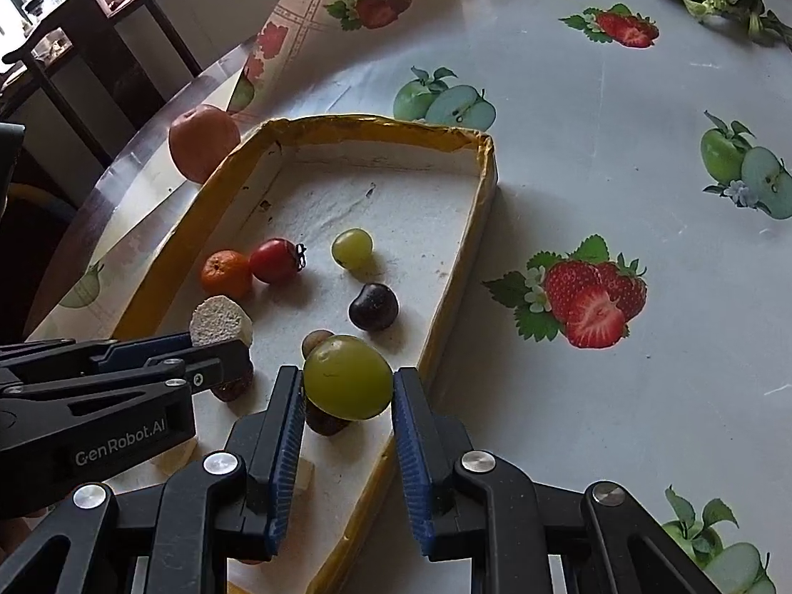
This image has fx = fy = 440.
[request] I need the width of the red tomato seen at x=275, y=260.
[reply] 3.6cm
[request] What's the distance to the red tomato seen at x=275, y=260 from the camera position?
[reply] 27.5cm
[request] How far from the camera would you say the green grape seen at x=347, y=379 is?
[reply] 12.0cm
